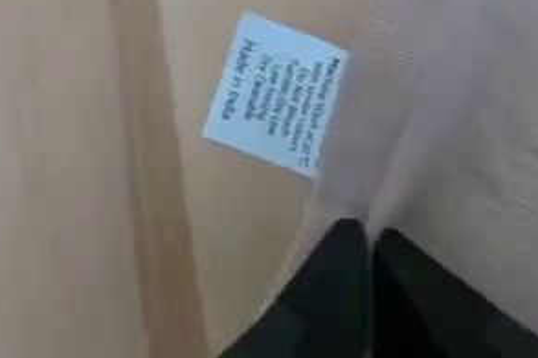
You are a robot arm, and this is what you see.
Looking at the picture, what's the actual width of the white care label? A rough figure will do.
2 cm
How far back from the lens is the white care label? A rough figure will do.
10 cm
